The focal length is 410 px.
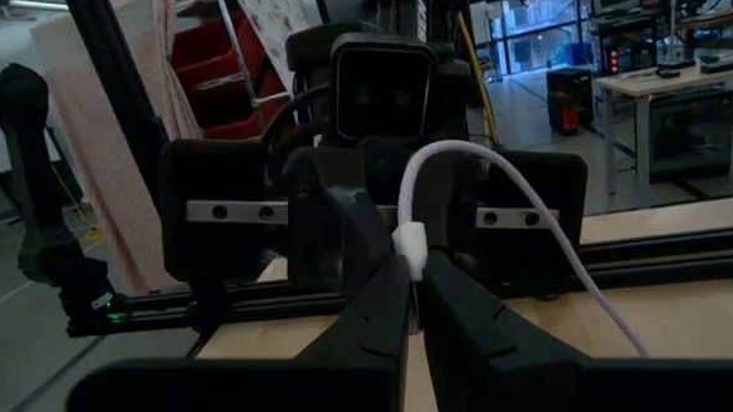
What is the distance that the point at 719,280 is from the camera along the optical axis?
1.362ft

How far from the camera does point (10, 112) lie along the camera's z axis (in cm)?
53.0

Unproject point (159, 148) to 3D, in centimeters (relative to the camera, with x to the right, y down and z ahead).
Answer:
(-25.0, -6.9, 49.3)

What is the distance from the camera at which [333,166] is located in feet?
0.530

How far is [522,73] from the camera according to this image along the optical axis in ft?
14.919

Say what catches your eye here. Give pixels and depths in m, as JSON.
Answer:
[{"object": "USB", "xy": [407, 245], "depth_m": 0.109}]

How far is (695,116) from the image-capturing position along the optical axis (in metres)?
2.410

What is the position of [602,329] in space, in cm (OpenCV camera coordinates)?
(23.1, 12.1, 39.4)

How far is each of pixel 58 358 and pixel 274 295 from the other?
89.85 inches

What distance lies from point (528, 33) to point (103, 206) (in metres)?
4.346

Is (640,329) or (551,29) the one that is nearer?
(640,329)

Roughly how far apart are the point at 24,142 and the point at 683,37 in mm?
4647

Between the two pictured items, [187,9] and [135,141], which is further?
[187,9]

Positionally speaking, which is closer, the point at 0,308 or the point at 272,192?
the point at 272,192

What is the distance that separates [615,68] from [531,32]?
103.7 cm

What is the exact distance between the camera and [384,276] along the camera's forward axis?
8.9 centimetres

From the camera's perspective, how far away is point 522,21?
14.500 feet

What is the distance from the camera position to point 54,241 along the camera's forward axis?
0.589m
